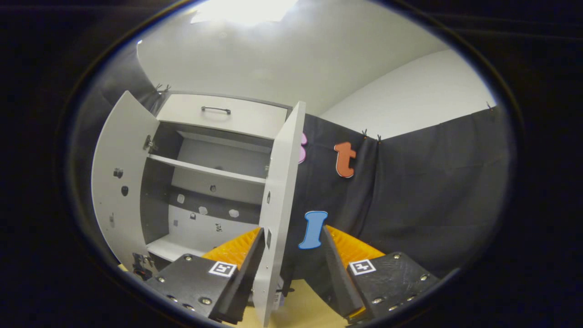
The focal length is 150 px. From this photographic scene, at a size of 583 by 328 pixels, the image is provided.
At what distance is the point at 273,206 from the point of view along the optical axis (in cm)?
25.2

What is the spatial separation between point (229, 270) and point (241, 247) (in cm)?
4.1

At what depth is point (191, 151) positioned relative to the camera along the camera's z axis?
61.8 cm

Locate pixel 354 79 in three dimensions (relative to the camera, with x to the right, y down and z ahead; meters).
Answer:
(1.031, -1.624, 1.863)

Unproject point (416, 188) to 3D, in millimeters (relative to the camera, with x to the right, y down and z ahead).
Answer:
(755, 151, 651)

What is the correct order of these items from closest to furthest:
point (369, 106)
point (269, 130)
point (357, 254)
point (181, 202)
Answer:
1. point (357, 254)
2. point (269, 130)
3. point (181, 202)
4. point (369, 106)

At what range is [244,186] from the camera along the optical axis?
0.68 m

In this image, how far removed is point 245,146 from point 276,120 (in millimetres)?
253

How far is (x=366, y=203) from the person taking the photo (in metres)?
0.89

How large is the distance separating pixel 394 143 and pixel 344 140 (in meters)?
0.43

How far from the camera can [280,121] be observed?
1.655 feet

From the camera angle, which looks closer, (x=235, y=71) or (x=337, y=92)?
(x=235, y=71)

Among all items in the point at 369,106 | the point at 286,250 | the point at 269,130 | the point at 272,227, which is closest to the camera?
the point at 272,227

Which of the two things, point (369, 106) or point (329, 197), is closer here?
point (329, 197)

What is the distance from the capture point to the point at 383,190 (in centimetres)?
86.5

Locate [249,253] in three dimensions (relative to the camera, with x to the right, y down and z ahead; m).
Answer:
(-0.033, 0.077, 0.093)

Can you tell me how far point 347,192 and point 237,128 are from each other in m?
0.77

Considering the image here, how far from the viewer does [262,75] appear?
1.89 m

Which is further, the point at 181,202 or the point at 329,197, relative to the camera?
the point at 329,197

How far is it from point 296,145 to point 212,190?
0.59 meters

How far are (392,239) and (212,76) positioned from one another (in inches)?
124.00

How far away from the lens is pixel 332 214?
0.83 meters

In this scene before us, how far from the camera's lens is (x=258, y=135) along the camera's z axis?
463mm
